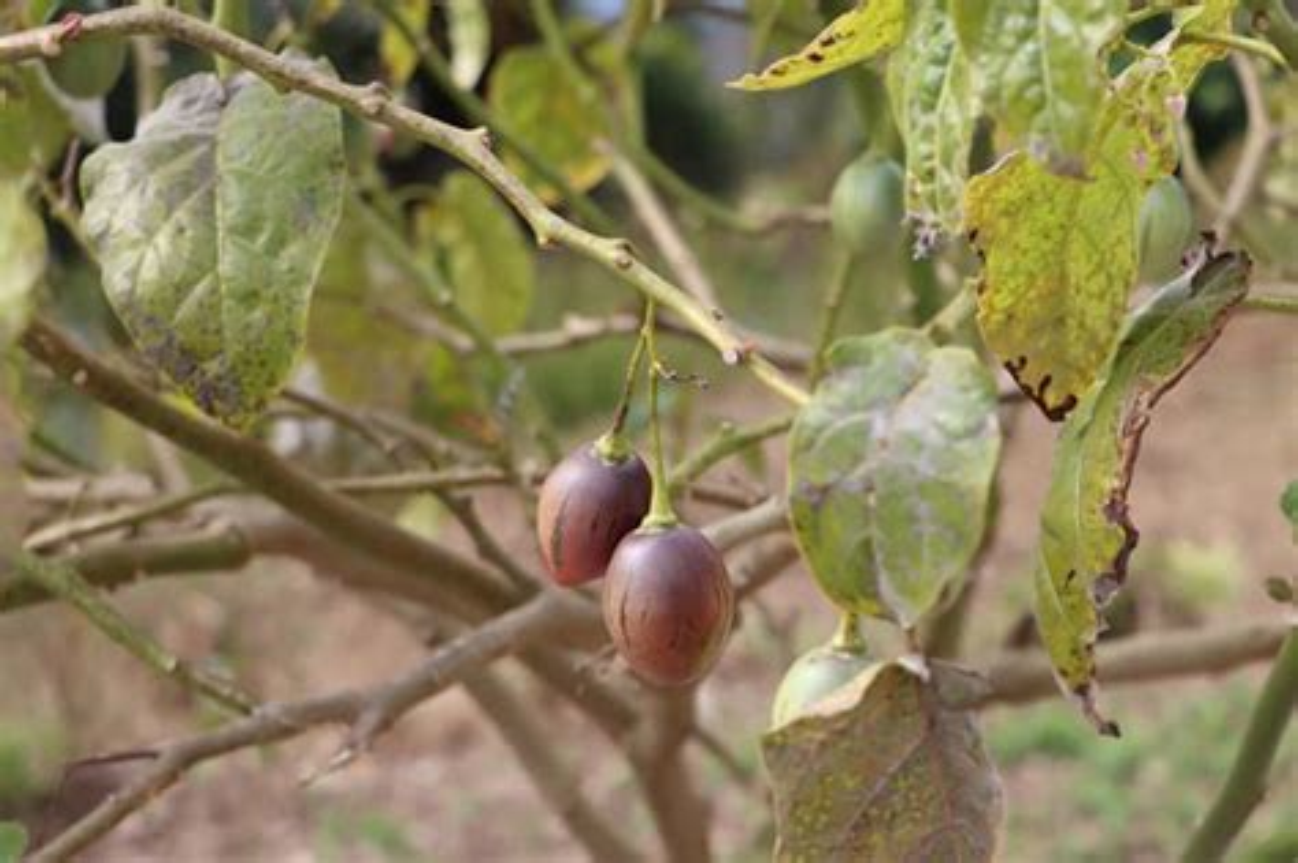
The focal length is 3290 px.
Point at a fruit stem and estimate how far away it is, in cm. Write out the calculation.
Position in the image: (655, 426)
Endpoints: (647, 302), (661, 527)
Apparent span = sqrt((661 - 647)**2 + (527 - 302)**2) = 225 px
Real span ~ 7.5 cm
Distance = focal length * real span / apparent span = 3290 * 7.5 / 225 = 109.7 cm
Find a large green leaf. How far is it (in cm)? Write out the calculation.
Position in the image: (1113, 461)
Endpoints: (1058, 675), (1206, 258)
Apparent span = sqrt((1206 - 1058)**2 + (675 - 258)**2) = 442 px
Real span ~ 14.3 cm
Distance = focal length * real span / apparent span = 3290 * 14.3 / 442 = 106.4 cm
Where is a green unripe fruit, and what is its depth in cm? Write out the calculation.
Position in the image: (1165, 231)
Endpoints: (1156, 280), (1173, 179)
Apparent span = sqrt((1173 - 1156)**2 + (280 - 179)**2) = 102 px
Real span ~ 4.5 cm
Distance = focal length * real span / apparent span = 3290 * 4.5 / 102 = 145.1 cm
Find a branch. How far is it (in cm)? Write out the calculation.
Position in the image: (269, 472)
Endpoints: (23, 335), (505, 604)
Apparent span = sqrt((505 - 23)**2 + (604 - 335)**2) = 552 px
Real span ~ 26.0 cm
Distance = focal length * real span / apparent span = 3290 * 26.0 / 552 = 155.0 cm
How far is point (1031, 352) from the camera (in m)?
1.104
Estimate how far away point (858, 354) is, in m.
0.960
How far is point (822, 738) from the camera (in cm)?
106.7
